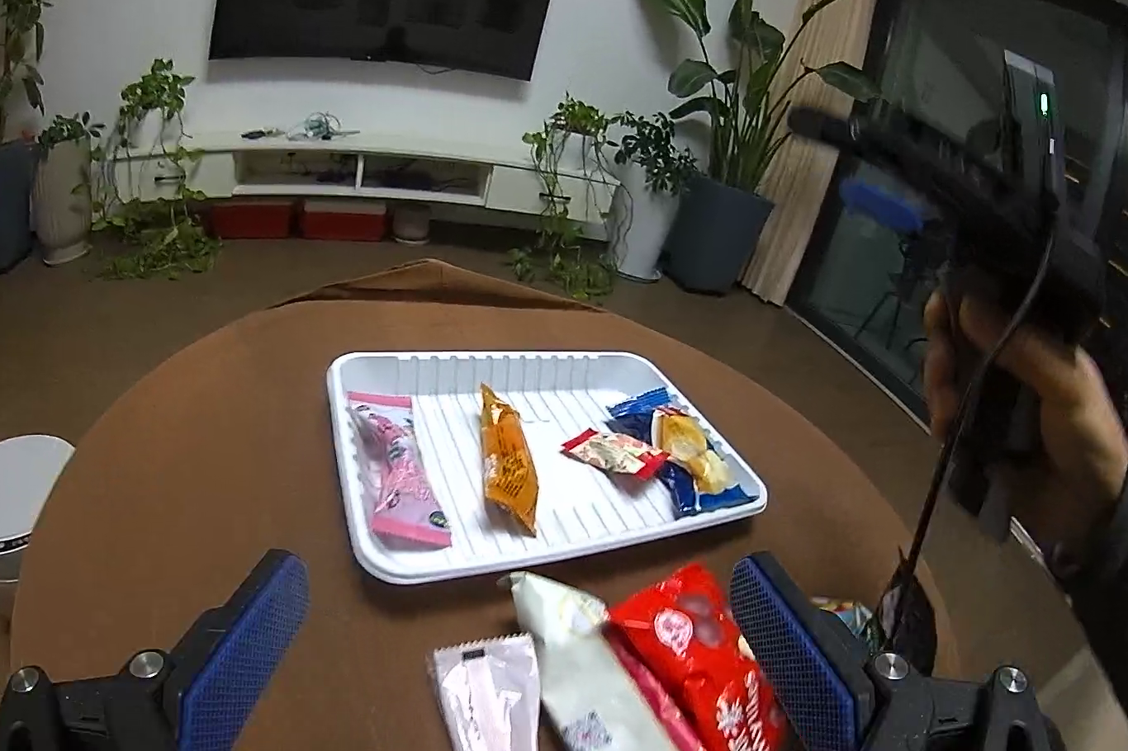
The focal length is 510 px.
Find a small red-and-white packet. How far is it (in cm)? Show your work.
Location: (613, 451)
Endpoints: (568, 441), (662, 465)
Size in pixels = sqrt((662 - 568)^2 + (465 - 441)^2) = 97 px
True size ≈ 7.5 cm
Depth = focal length * true size / size in pixels = 510 * 7.5 / 97 = 39.4 cm
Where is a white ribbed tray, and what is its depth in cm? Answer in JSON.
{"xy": [403, 566], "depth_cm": 24.2}
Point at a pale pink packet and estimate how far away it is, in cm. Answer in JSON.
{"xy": [495, 731], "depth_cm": 19.6}
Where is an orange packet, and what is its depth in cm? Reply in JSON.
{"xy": [508, 459], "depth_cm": 33.2}
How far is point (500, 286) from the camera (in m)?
0.569
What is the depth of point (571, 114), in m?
1.803
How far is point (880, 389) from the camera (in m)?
2.053
